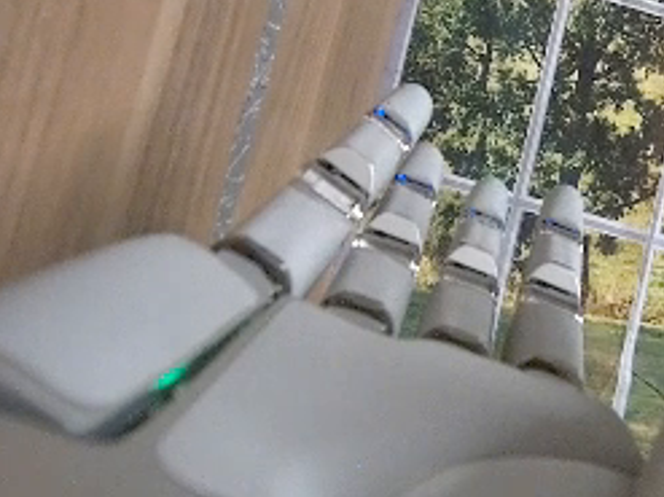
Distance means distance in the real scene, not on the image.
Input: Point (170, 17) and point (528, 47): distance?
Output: roughly 15.2 inches
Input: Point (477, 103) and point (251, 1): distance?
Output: roughly 12.0 inches
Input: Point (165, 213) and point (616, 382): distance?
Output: roughly 16.6 inches
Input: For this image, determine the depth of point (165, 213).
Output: roughly 9.6 inches
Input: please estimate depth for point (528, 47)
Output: roughly 20.1 inches
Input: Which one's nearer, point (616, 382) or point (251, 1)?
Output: point (251, 1)
